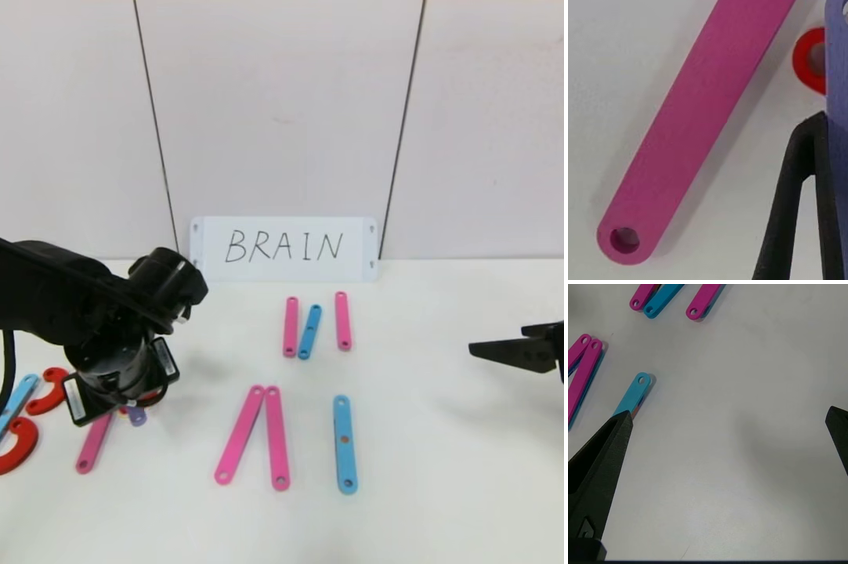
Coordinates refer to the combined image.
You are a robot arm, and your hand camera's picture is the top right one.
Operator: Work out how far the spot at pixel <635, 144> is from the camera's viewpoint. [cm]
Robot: 17.0 centimeters
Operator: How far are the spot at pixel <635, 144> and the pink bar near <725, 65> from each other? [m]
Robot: 0.038 meters
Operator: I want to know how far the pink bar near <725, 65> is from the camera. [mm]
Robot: 154 millimeters
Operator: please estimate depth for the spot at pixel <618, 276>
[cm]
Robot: 18.1 centimeters
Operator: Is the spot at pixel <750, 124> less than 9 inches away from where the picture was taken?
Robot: yes
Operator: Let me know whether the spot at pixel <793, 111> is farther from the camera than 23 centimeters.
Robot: no
